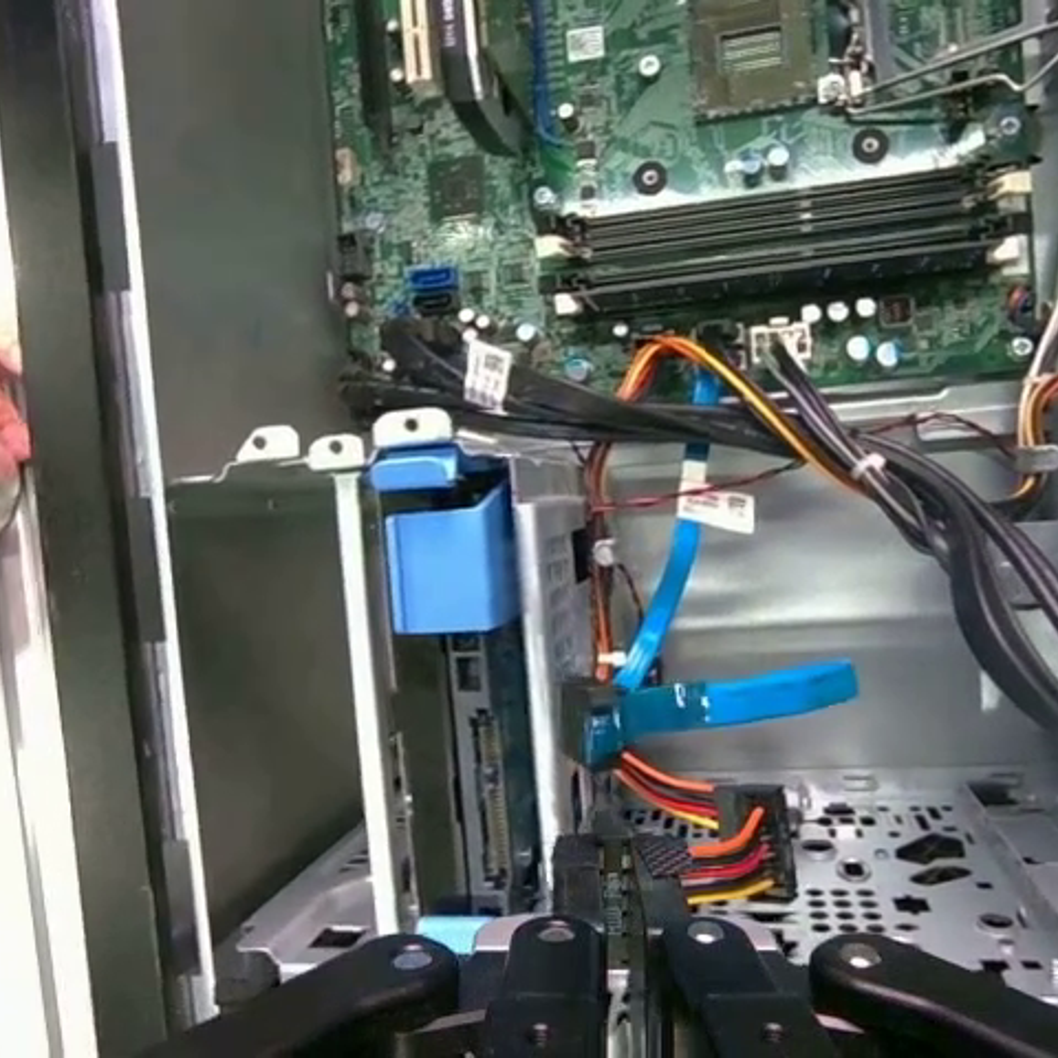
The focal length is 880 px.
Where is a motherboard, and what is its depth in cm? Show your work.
Location: (576, 177)
Edges: (340, 193), (1028, 193)
Size in pixels = 1028 - 340 = 688 px
True size ≈ 24.0 cm
Distance from the camera = focal length * true size / size in pixels = 880 * 24.0 / 688 = 30.7 cm
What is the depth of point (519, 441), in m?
0.269
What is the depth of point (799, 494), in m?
0.325
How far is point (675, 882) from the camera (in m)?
0.139
